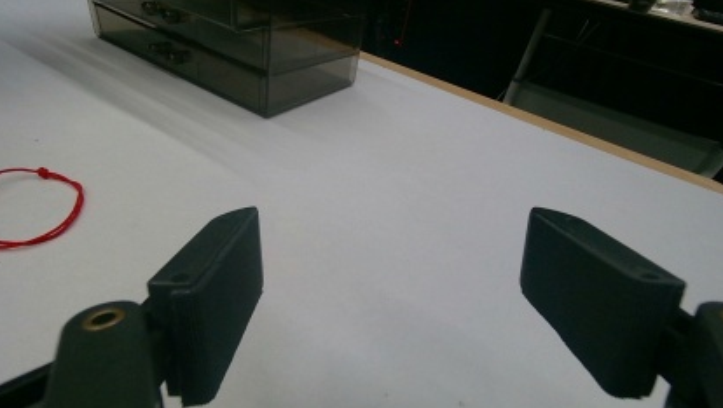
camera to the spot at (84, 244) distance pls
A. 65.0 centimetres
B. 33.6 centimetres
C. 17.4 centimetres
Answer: C
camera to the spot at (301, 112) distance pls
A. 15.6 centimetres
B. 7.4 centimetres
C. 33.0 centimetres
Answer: C
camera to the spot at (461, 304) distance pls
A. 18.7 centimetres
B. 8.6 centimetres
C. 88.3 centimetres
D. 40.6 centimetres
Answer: A
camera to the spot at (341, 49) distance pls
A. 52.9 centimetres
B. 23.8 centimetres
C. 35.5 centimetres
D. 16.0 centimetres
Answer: C
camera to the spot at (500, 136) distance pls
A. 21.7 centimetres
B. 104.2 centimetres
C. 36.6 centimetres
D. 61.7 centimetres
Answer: C
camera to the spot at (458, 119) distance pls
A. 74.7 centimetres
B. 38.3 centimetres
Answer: B
